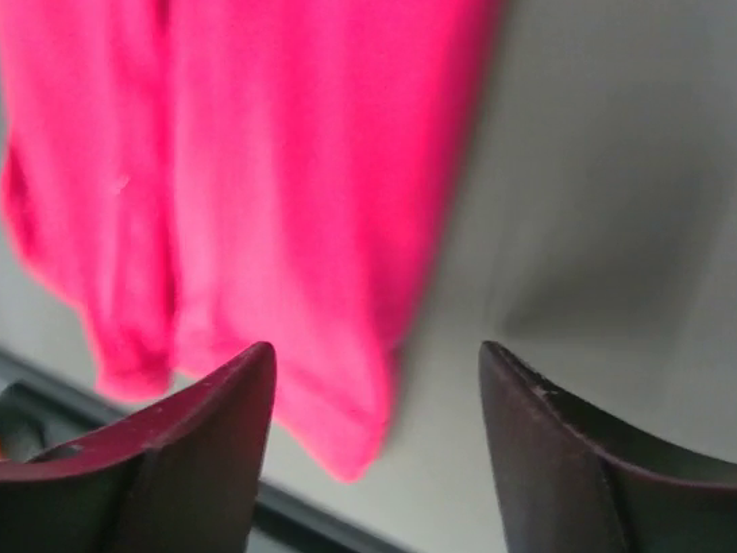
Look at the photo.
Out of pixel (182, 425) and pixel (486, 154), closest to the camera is pixel (182, 425).
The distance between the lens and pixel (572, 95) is 4.6 inches.
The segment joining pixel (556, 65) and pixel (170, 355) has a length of 7.2 inches.
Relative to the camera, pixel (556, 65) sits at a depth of 4.6 inches.
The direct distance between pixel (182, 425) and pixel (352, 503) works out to 6.1 inches.
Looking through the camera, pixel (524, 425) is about 4.0 inches away.
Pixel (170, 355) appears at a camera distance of 8.8 inches.
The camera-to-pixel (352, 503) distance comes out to 8.7 inches.
